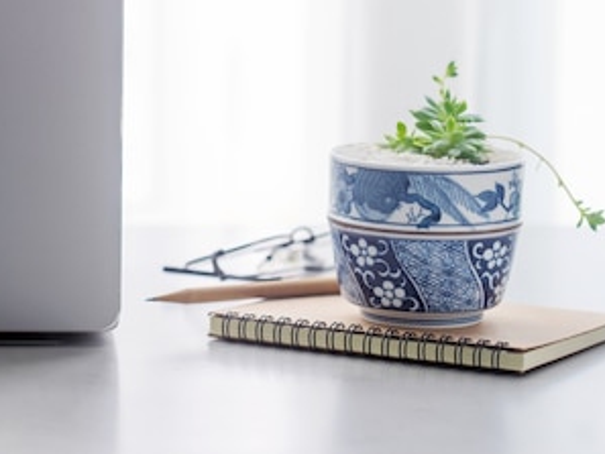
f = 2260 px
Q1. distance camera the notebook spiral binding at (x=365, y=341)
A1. About 93.6 centimetres

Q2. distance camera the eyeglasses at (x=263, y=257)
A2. About 116.5 centimetres

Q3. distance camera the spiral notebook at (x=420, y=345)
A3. About 92.3 centimetres

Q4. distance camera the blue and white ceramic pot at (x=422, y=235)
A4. About 93.4 centimetres

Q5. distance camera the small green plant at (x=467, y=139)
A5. About 96.3 centimetres

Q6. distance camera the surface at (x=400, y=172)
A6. About 93.6 centimetres

